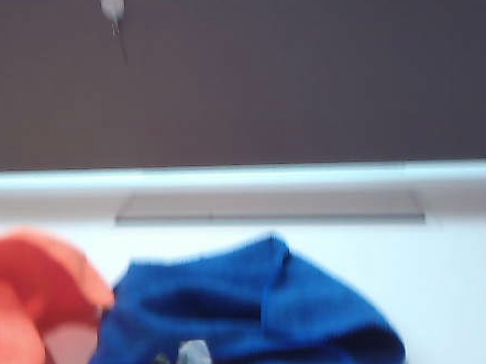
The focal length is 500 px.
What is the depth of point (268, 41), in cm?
64.2
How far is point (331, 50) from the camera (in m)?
0.64
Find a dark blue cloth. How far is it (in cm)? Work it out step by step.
Position in the image: (277, 320)
Endpoints: (117, 298), (403, 350)
Apparent size = √((403 - 117)² + (350 - 298)²) = 291 px
Physical size ≈ 21.6 cm
Distance from the camera = focal length × physical size / apparent size = 500 × 21.6 / 291 = 37.1 cm
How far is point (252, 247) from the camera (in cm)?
50.3
